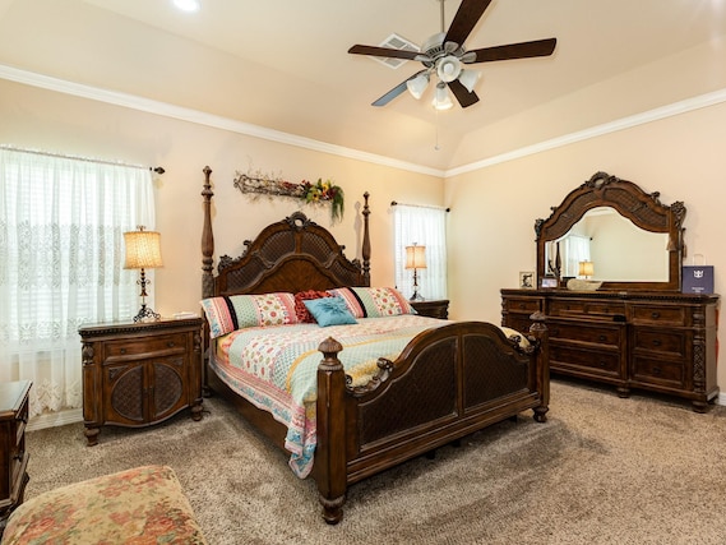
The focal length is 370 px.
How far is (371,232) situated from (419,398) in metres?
3.11

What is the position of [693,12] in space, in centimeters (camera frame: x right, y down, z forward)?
(248, -196, 293)

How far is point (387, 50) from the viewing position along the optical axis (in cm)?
233

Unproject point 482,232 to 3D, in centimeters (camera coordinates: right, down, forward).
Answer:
(174, -58, 554)

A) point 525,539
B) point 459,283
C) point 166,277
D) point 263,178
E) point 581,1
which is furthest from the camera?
point 459,283

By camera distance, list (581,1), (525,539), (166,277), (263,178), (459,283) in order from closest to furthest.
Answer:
(525,539)
(581,1)
(166,277)
(263,178)
(459,283)

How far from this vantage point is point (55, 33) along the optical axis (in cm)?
271

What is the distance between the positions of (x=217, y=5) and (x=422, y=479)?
3.52 meters

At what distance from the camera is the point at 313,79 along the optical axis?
3737 mm

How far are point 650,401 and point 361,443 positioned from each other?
123 inches

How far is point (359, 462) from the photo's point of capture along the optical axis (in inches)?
79.6

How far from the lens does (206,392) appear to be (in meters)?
3.64

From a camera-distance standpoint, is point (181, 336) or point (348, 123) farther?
point (348, 123)

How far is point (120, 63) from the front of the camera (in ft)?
9.94

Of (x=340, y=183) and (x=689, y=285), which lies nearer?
(x=689, y=285)

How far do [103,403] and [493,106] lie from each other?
4853 mm

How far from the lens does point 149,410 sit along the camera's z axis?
284 cm

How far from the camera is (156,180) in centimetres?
349

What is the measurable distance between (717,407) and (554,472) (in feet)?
7.61

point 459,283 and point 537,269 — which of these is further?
point 459,283

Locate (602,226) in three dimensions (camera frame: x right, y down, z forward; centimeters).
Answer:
(269, -52, 433)

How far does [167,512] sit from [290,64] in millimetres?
3545

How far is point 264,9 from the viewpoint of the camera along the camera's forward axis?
2.75 metres
